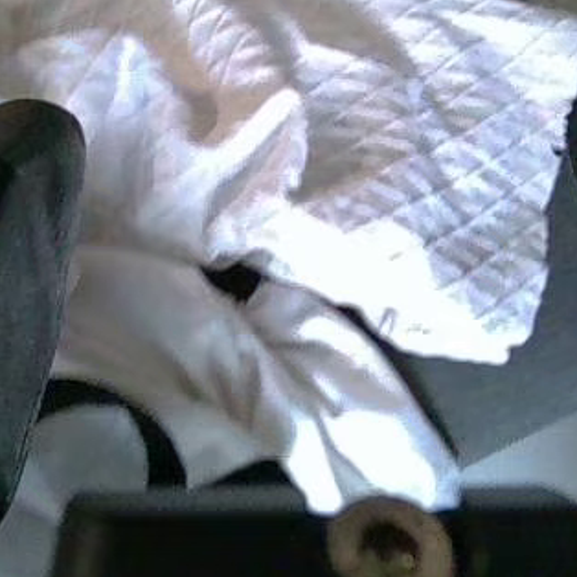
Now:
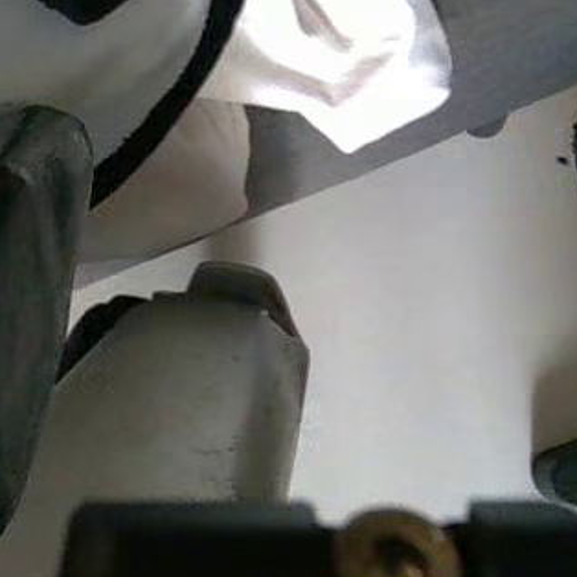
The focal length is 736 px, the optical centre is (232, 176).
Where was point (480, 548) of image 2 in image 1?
on the gripper
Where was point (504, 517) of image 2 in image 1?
on the gripper
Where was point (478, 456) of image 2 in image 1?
out of view
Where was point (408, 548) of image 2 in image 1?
on the gripper
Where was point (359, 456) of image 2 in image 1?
out of view
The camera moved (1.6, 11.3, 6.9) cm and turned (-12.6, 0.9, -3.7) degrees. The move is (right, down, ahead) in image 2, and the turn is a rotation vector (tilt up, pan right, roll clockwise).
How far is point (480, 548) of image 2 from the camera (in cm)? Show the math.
Match in image 1: it moves with the camera, so can't triangulate
Depth: about 5.3 cm
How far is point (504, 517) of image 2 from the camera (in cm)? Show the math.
Match in image 1: it moves with the camera, so can't triangulate
Depth: about 5.5 cm
